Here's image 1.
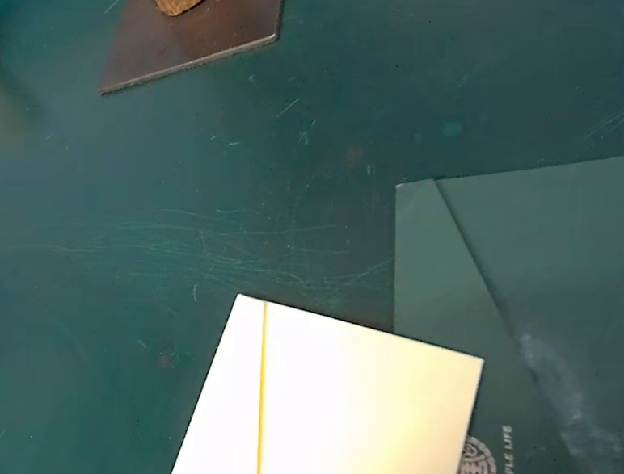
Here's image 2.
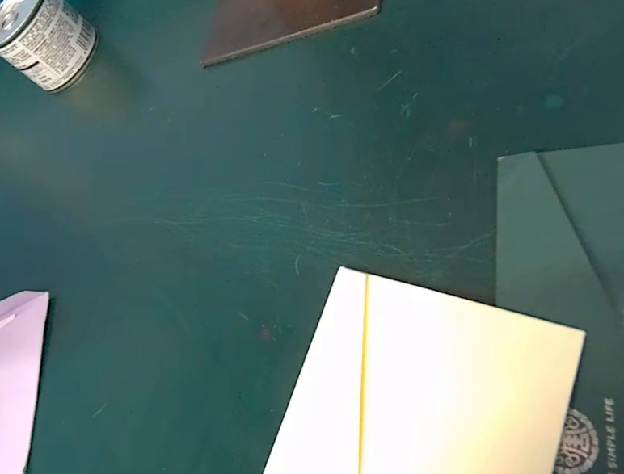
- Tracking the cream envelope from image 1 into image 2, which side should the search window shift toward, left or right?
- Right
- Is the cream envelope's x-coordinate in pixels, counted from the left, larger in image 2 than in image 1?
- Yes
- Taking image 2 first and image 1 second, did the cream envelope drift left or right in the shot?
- Left
